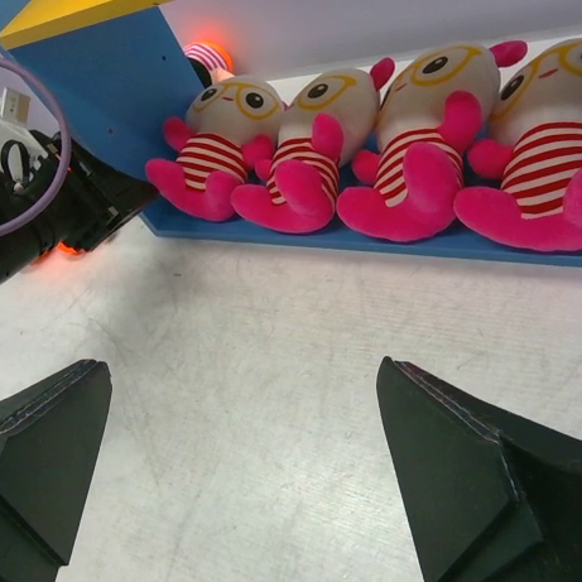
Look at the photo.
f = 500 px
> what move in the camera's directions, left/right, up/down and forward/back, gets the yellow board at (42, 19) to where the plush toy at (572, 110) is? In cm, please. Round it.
40 centimeters right, 9 centimeters down, 4 centimeters back
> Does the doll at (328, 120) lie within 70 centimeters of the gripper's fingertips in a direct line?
Yes
